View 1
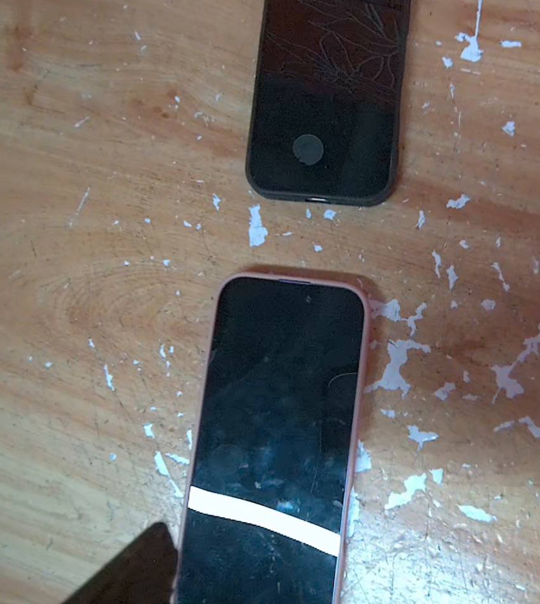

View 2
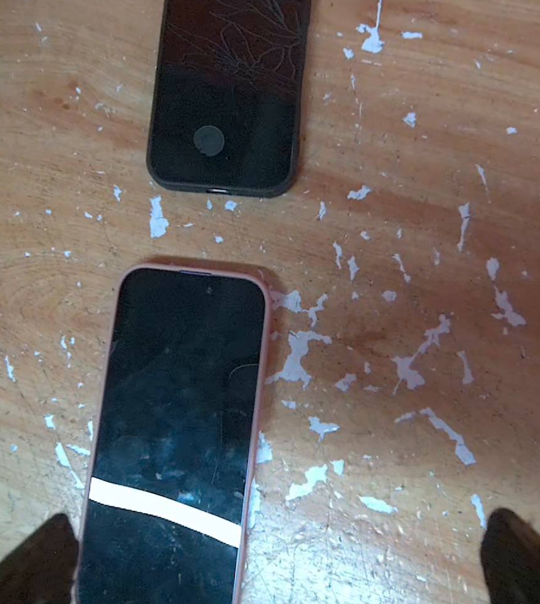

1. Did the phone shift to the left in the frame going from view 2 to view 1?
No.
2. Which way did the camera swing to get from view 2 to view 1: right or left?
Left.
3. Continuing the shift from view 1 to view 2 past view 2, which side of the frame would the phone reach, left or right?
Left.
